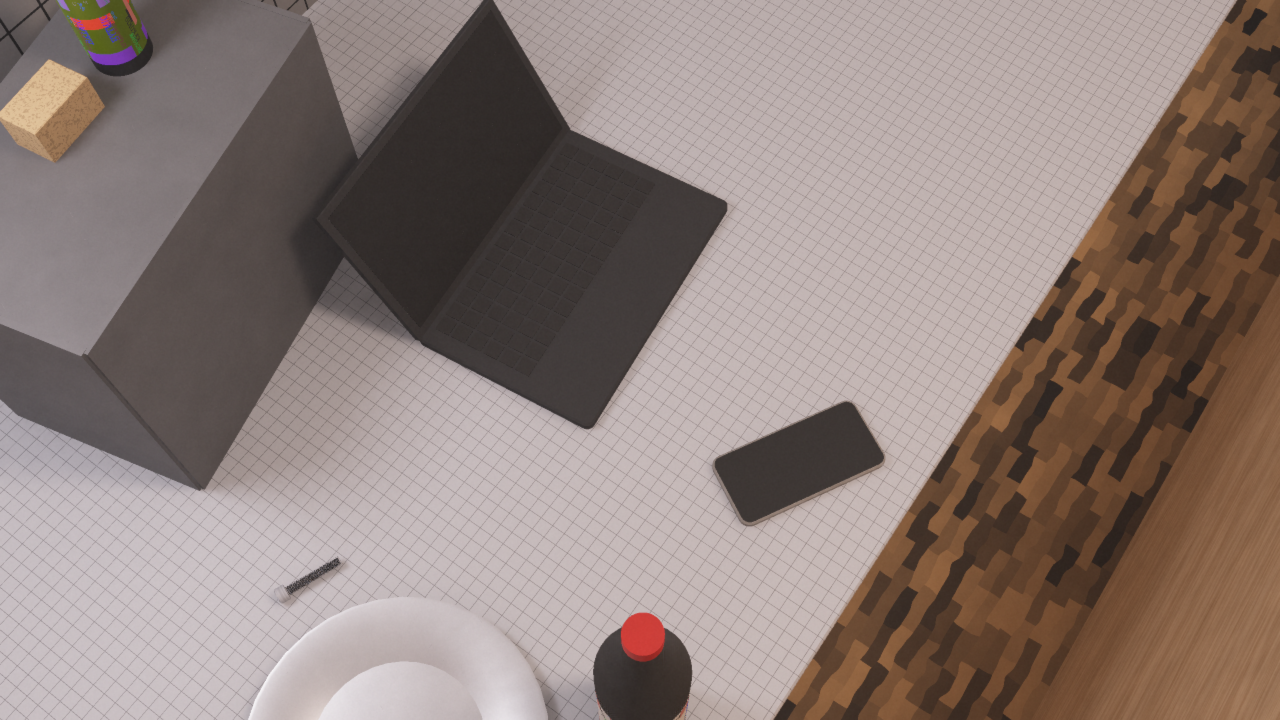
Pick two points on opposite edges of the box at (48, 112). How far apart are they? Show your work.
Actual span ≈ 7.6 cm
Edges: (20, 145), (82, 75)
Span in pixels = √((82 − 20)² + (145 − 75)²) = 94 px
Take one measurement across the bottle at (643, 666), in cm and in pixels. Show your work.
Actual span ≈ 7.3 cm
Edges: (594, 666), (691, 666)
Span in pixels = 691 − 594 = 97 px
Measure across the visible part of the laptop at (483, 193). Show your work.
Actual span ≈ 33.1 cm
Edges: (390, 120), (654, 327)
Span in pixels = √((654 − 390)² + (327 − 120)²) = 335 px
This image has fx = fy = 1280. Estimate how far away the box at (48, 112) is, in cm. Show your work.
Depth = focal length × actual span ÷ span in pixels = 1280 × 7.6 ÷ 94 = 103.5 cm
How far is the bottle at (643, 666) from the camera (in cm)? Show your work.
Depth = focal length × actual span ÷ span in pixels = 1280 × 7.3 ÷ 97 = 96.3 cm
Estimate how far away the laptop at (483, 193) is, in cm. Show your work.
Depth = focal length × actual span ÷ span in pixels = 1280 × 33.1 ÷ 335 = 126.5 cm
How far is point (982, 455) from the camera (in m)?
1.918
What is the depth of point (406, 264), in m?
1.268
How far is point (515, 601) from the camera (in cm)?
119.6
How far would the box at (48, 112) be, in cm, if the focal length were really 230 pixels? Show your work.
Depth = focal length × actual span ÷ span in pixels = 230 × 7.6 ÷ 94 = 18.6 cm
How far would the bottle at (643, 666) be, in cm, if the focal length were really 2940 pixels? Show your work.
Depth = focal length × actual span ÷ span in pixels = 2940 × 7.3 ÷ 97 = 221.3 cm
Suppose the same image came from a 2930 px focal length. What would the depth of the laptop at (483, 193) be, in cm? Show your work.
Depth = focal length × actual span ÷ span in pixels = 2930 × 33.1 ÷ 335 = 289.5 cm
